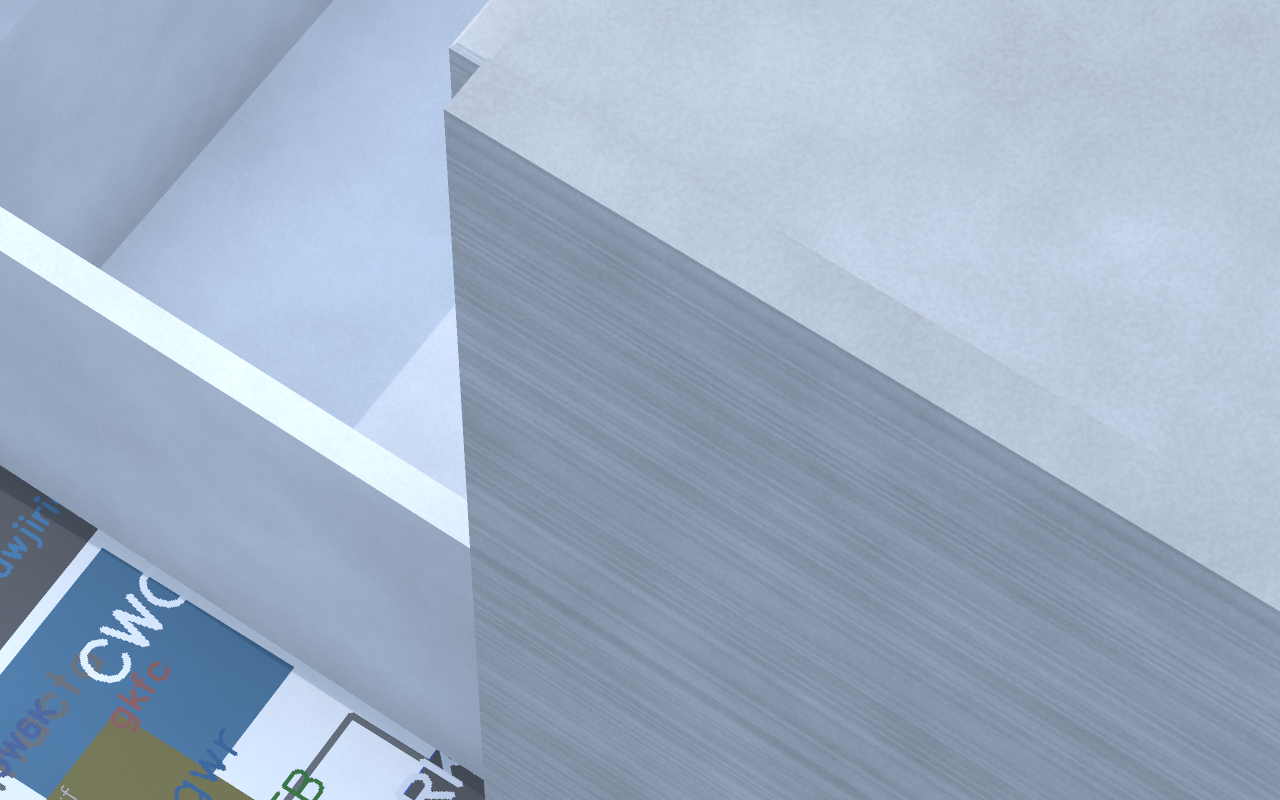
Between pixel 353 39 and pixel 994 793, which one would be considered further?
pixel 353 39

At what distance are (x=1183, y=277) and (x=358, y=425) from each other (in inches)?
14.36

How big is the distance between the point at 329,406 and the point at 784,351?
34.5 cm

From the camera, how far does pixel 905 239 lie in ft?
1.892

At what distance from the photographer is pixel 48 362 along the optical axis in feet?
2.736

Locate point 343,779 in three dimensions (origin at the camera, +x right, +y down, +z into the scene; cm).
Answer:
(-6.5, 8.4, 88.4)

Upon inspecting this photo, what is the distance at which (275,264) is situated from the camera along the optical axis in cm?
92.9

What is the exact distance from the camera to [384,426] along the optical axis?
90.9 centimetres

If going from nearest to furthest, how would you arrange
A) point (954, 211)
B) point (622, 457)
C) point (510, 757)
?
point (954, 211), point (622, 457), point (510, 757)

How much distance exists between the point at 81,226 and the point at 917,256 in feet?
1.217

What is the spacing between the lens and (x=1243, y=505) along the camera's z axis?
0.557 meters

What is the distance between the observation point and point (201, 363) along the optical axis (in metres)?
0.788

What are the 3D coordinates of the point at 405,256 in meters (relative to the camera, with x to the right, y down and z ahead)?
(-0.054, -0.033, 0.930)

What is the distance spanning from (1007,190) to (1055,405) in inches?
1.41

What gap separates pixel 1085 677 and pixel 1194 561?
54 millimetres

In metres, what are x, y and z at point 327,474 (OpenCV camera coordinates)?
(-0.061, 0.015, 0.786)

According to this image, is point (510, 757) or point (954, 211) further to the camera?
point (510, 757)

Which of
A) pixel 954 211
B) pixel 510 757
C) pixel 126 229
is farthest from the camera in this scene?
pixel 126 229

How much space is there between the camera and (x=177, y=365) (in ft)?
2.590

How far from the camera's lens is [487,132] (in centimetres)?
58.4

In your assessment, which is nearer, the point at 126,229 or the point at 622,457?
the point at 622,457

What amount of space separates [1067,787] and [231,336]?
33.4 centimetres

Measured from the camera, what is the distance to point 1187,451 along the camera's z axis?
561 mm
